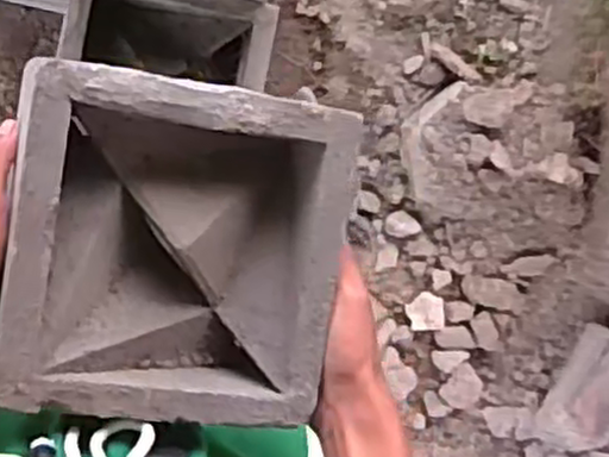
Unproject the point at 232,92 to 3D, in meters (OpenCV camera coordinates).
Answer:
(-0.042, -0.079, 0.501)

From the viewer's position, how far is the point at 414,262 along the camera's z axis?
57.80 inches

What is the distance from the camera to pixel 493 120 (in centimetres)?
136.5

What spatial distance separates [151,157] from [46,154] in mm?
74

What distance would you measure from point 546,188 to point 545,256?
0.476ft

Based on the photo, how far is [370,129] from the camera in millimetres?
1438

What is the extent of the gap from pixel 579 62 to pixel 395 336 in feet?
1.667

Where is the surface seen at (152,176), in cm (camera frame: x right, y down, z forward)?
(-9.2, -3.1, 52.1)

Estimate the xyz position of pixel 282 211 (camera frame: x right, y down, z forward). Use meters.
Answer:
(-0.015, -0.011, 0.563)

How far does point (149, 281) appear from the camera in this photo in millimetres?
542

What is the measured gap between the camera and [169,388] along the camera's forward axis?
20.29 inches

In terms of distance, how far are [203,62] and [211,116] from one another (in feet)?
1.187

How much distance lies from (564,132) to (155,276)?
983 millimetres

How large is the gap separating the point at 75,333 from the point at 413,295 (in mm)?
1022

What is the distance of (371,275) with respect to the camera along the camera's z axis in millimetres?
1466

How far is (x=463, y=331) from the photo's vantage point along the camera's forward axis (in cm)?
148.2

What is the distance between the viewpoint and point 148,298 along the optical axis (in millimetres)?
539

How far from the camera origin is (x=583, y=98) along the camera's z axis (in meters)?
1.377
